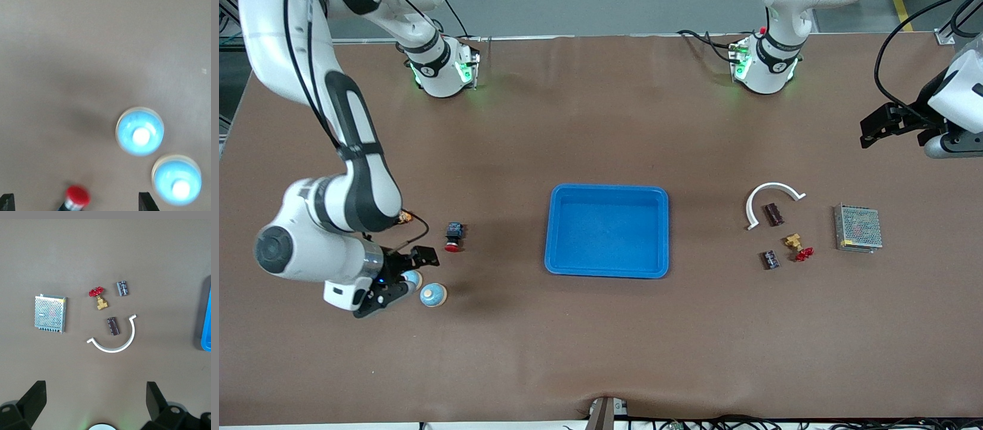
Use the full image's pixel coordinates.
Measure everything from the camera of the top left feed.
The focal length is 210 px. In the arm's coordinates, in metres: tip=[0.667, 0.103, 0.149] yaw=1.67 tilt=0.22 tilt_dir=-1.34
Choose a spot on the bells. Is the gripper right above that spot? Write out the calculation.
Bells: pixel (139, 131)
Going straight down, the gripper lands at: (104, 145)
Gap right in the picture ≈ 0.050 m
Gap up in the picture ≈ 0.031 m
Picture right, in the arm's axes = (cos(yaw), sin(yaw)) = (cos(1.67), sin(1.67)) = (-0.099, 0.995)
Picture up, in the arm's axes = (-sin(yaw), cos(yaw)) = (-0.995, -0.099)
Move = gap right × picture right + gap up × picture up = 0.050 × (-0.099, 0.995) + 0.031 × (-0.995, -0.099) = (-0.036, 0.047) m
Goal = tip + move = (0.667, 0.103) + (-0.036, 0.047) = (0.631, 0.150) m
Distance to move = √((-0.036)² + 0.047²) = 0.059 m
Lined up (within 0.02 m)? 0.059 ≥ 0.02, so no
